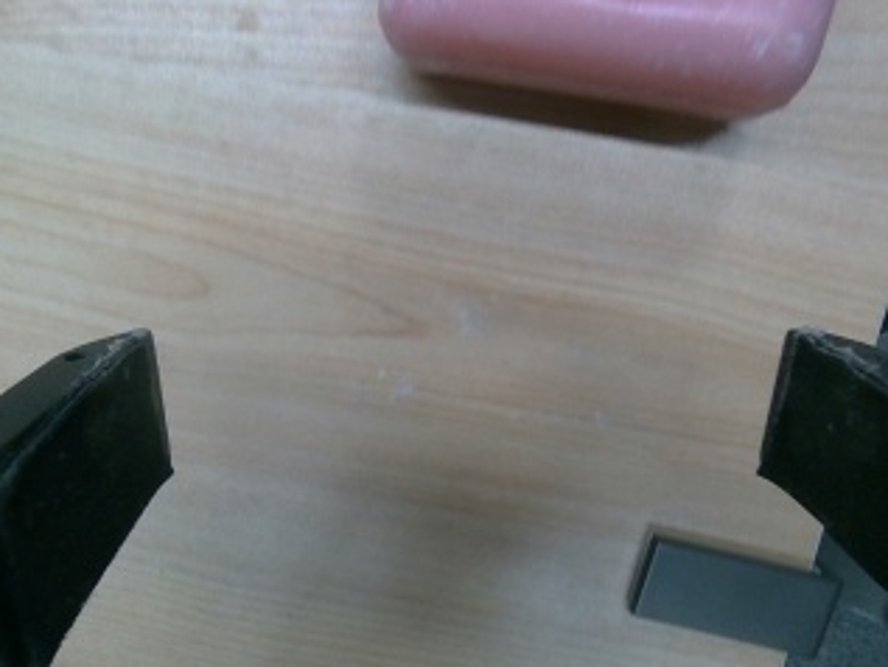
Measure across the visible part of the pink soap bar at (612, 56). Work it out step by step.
Physical size ≈ 7.0 cm
Edge pixels: (404, 56), (816, 56)
Size in pixels = 816 - 404 = 412 px
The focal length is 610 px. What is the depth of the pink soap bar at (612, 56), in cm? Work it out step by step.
Depth = focal length × physical size / size in pixels = 610 × 7.0 / 412 = 10.4 cm
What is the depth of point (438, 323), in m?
0.14
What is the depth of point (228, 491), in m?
0.15
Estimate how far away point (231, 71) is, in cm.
13.3
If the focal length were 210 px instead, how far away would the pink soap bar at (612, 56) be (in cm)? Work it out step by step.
Depth = focal length × physical size / size in pixels = 210 × 7.0 / 412 = 3.6 cm
